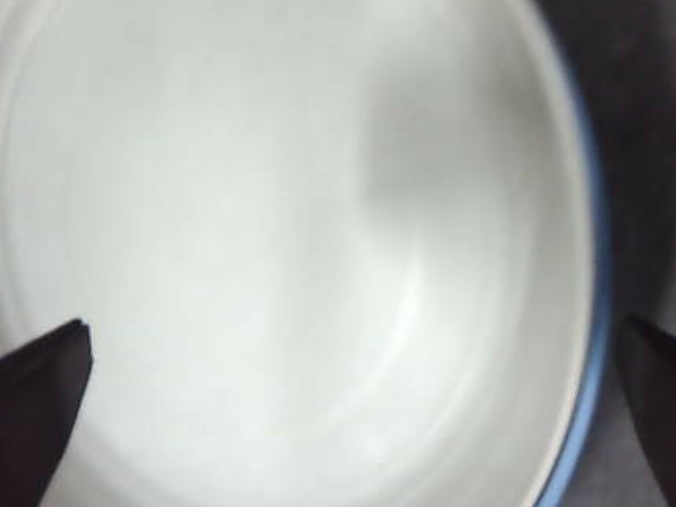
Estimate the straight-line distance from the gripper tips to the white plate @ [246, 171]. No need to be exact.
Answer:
That's about 3 inches.
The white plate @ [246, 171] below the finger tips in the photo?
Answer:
No.
